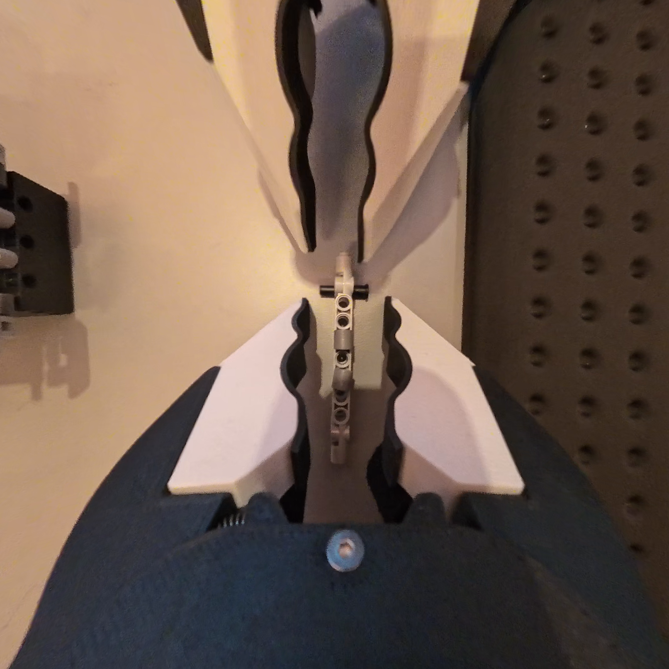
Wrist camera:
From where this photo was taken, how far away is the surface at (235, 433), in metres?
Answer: 0.074 metres
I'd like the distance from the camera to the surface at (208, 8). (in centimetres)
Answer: 7.9 centimetres
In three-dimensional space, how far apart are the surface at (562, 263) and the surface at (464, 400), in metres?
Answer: 0.103 metres
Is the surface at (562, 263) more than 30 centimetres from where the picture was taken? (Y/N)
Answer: N
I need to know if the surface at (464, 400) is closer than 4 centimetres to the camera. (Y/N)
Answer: N
